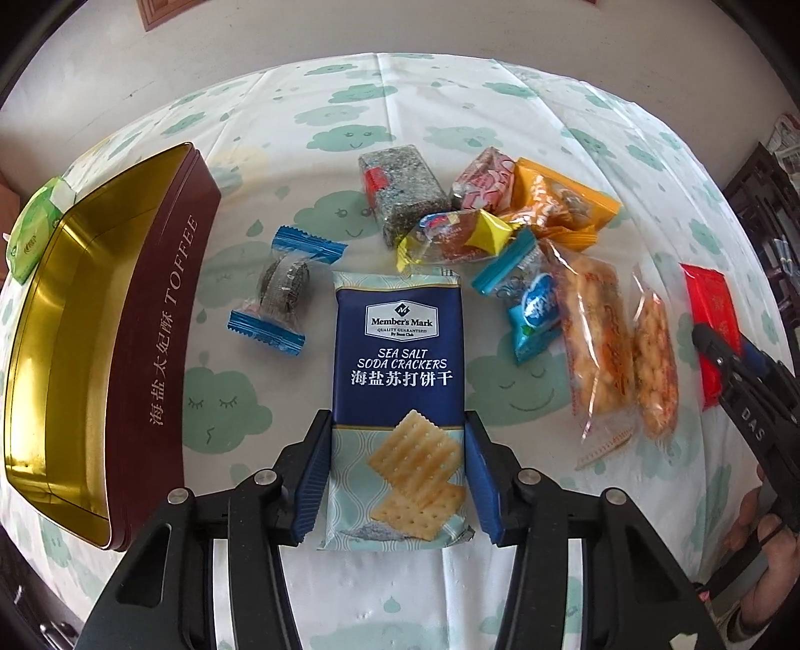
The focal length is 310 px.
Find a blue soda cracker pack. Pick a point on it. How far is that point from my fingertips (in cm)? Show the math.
Where the fingertips would meet: pixel (397, 420), depth ≈ 13.1 cm
Blue soda cracker pack: pixel (395, 484), depth ≈ 10.3 cm
Ahead = object depth - fingertip depth = 10.3 - 13.1 = -2.8 cm
Right of the fingertips ≈ -0.1 cm
Down from the fingertips ≈ 1.7 cm
Total distance = sqrt(ahead^2 + right^2 + down^2) = sqrt((-2.8)^2 + (-0.1)^2 + 1.7^2) = 3.3 cm
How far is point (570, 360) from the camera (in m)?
0.11
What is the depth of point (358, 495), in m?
0.10
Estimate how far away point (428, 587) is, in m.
0.10
